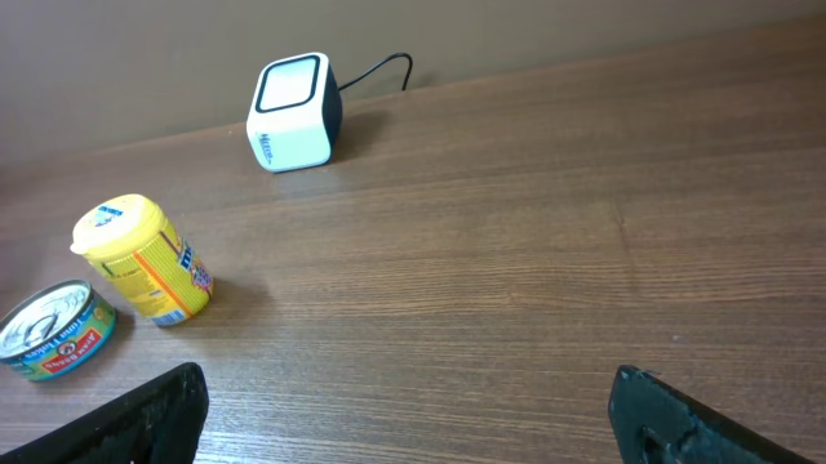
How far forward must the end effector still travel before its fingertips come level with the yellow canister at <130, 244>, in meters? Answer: Roughly 0.173 m ahead of the tips.
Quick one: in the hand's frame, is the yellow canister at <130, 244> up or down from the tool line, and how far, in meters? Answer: Move 0.051 m down.
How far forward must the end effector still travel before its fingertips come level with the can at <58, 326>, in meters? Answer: Roughly 0.174 m ahead of the tips.
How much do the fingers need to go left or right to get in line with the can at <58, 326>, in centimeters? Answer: It's 25.9 cm to the left.
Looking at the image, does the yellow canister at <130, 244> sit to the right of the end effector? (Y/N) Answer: N
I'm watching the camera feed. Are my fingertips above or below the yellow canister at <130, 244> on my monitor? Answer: In the camera image, the fingertips are below the yellow canister at <130, 244>.
